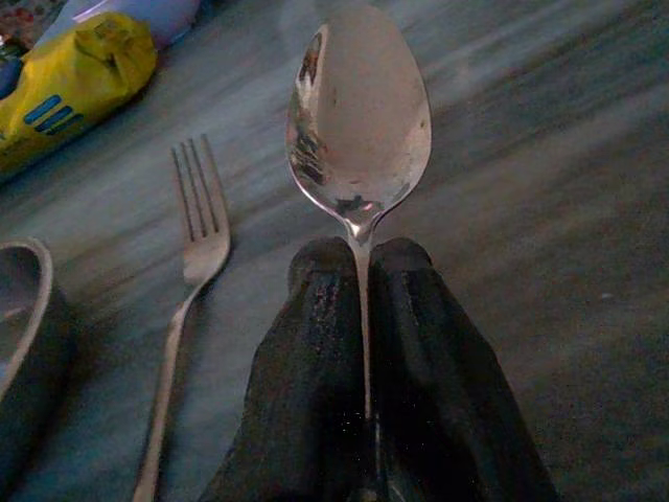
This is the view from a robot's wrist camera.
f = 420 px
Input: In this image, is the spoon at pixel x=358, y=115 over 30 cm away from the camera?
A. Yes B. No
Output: B.
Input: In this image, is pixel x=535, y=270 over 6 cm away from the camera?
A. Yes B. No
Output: A.
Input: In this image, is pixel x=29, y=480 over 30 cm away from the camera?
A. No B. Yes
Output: A.
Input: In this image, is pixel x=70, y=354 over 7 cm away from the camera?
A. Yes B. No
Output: A.
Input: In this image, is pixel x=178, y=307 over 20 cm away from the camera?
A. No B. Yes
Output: A.
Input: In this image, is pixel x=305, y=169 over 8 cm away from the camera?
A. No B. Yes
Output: B.
